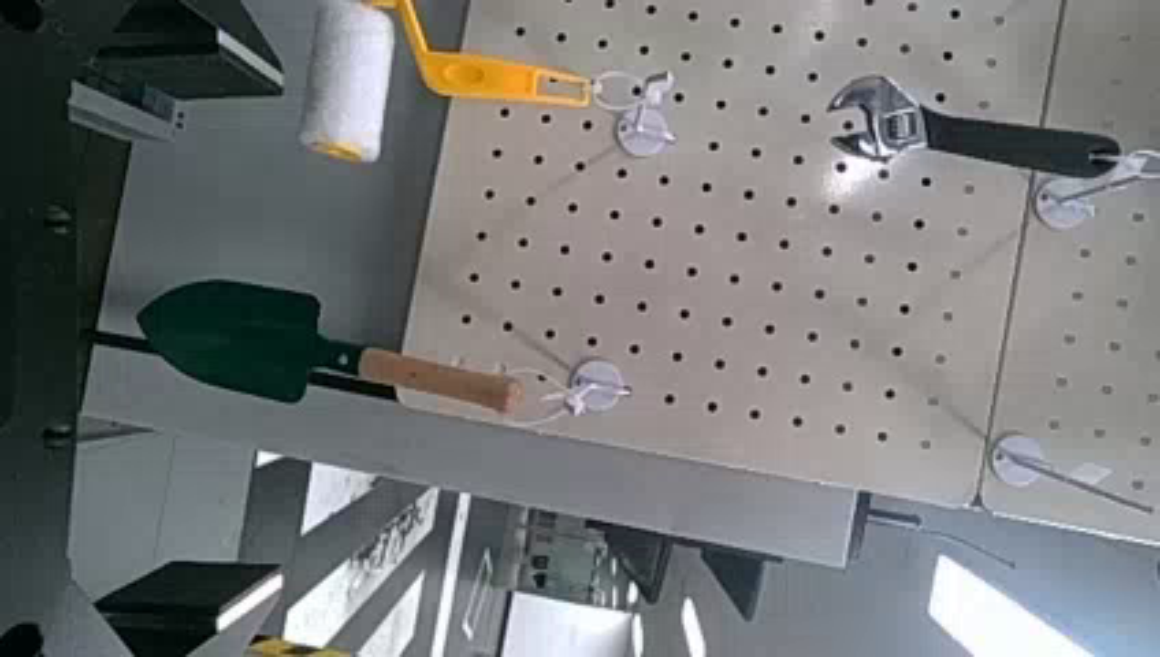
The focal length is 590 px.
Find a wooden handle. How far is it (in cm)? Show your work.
Location: (493, 390)
Edges: (363, 360), (519, 398)
Apparent size = sqrt((519 - 363)**2 + (398 - 360)**2) = 161 px
Real size ~ 8.9 cm
Depth = focal length * real size / apparent size = 590 * 8.9 / 161 = 32.6 cm
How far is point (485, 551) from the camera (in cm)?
399.1
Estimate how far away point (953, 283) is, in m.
0.392
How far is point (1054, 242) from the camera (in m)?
0.391
